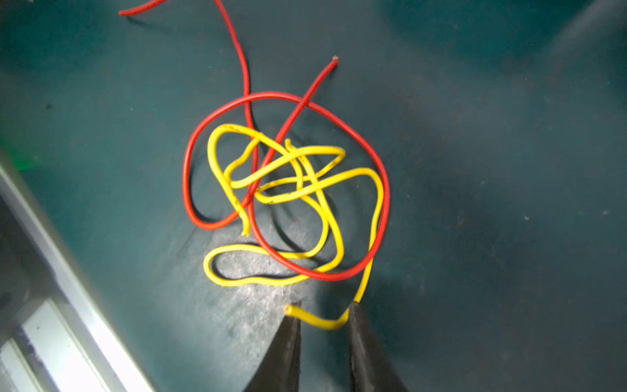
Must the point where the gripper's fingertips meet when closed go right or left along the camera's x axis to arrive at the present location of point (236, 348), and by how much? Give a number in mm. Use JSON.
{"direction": "left", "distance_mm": 47}

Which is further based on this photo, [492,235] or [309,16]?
[309,16]

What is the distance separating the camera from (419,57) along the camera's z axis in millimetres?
135

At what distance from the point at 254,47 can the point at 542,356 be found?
226mm

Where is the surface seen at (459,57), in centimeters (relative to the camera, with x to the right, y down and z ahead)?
(8.1, -7.4, 13.2)

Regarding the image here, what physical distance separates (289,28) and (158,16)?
0.319 ft

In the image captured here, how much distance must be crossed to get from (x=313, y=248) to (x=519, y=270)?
106 mm

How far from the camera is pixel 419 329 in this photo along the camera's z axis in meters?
0.112

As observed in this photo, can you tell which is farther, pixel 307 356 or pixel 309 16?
pixel 309 16

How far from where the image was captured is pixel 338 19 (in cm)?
14.3

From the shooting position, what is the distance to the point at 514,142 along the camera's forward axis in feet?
0.400

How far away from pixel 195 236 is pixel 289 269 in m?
0.059

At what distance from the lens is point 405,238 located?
0.119 metres

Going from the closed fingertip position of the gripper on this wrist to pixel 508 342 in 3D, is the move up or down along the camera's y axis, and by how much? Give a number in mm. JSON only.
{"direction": "down", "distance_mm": 20}

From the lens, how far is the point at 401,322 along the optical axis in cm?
11.3

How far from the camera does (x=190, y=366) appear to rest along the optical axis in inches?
4.69

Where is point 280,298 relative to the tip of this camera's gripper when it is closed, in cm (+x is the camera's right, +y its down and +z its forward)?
(-2.3, 0.6, 2.6)

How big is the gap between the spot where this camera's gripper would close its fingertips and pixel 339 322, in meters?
0.028

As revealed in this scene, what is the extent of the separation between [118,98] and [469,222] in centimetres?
23.2

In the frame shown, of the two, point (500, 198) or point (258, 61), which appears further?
point (258, 61)

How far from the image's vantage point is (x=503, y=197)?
11.8 centimetres

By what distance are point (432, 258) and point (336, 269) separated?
2.00 inches

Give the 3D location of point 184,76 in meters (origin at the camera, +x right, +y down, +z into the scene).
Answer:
(-0.094, -0.070, 0.147)

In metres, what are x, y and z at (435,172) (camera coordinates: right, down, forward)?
(0.062, -0.008, 0.123)

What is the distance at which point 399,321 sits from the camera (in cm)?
11.3
